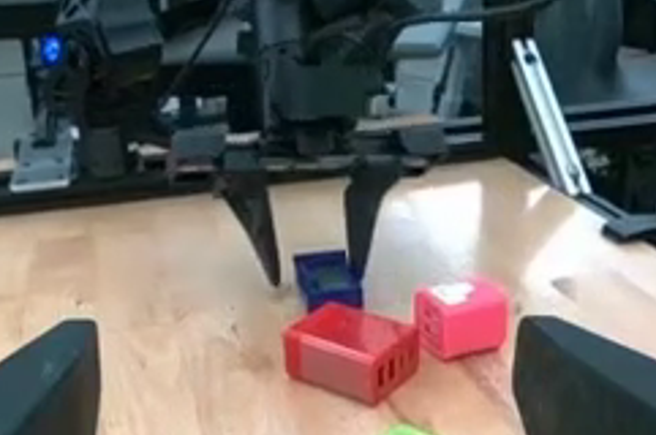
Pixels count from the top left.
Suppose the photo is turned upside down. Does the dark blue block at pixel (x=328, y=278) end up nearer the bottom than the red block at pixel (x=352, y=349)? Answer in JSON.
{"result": "yes"}
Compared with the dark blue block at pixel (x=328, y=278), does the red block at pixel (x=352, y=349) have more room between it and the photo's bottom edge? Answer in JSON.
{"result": "no"}
